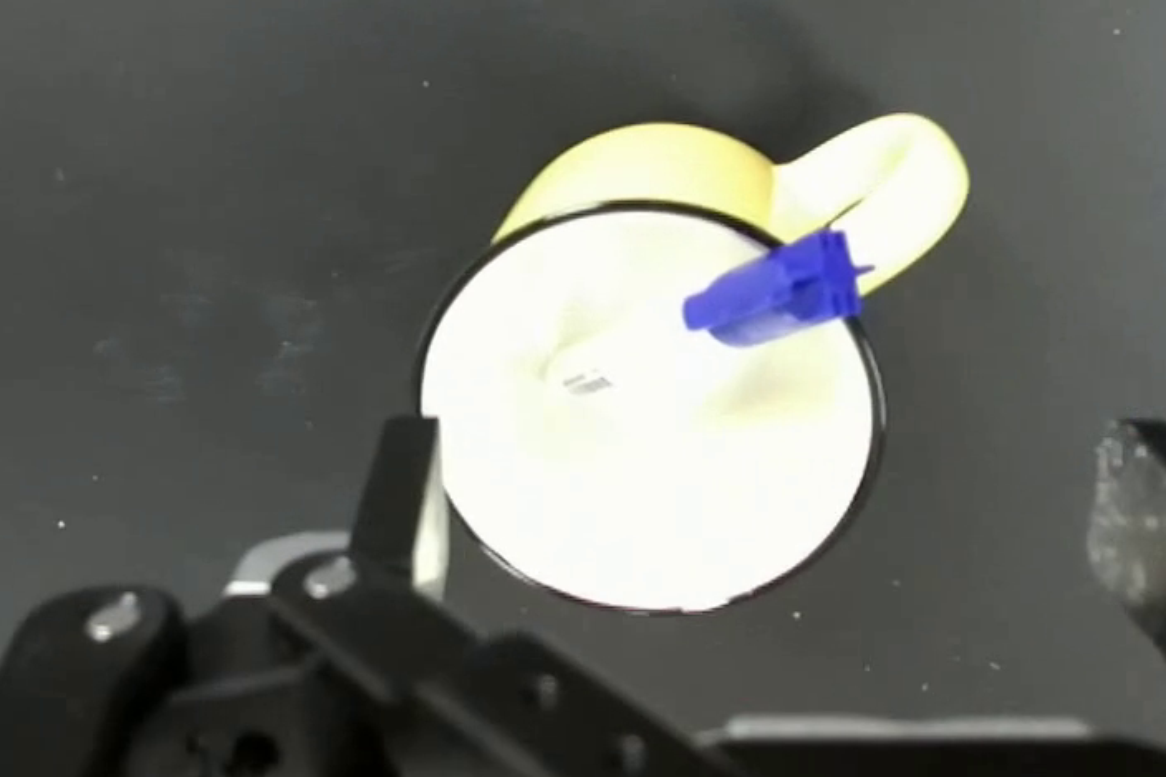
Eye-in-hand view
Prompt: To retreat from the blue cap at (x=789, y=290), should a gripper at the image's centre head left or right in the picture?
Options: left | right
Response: left

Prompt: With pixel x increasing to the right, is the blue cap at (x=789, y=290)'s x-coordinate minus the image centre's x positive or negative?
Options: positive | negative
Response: positive

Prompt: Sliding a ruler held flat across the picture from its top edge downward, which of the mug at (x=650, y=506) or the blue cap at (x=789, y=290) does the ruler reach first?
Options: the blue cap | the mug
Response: the blue cap

